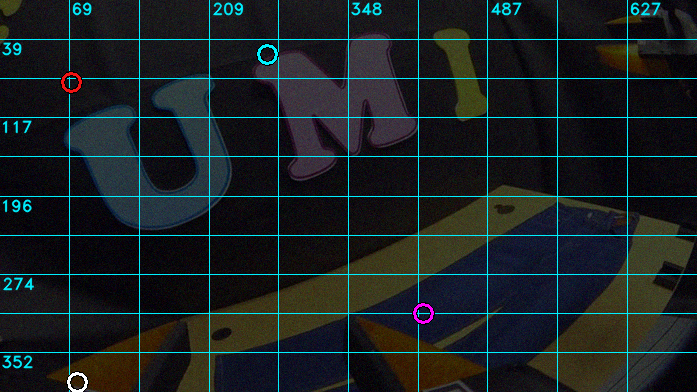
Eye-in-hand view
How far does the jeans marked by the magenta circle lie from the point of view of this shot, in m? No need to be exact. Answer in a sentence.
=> The jeans marked by the magenta circle lies at roughly 0.63 m from the camera.
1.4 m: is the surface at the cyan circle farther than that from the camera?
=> No
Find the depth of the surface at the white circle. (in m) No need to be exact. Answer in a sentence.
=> The surface at the white circle has a depth from the camera of 0.06 m.
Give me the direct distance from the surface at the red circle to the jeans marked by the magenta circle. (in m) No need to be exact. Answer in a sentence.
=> A straight line from the surface at the red circle to the jeans marked by the magenta circle would be 0.94 m long.
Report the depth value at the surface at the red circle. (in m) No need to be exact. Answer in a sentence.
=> From the viewpoint of this photo, the surface at the red circle is 0.43 m away.
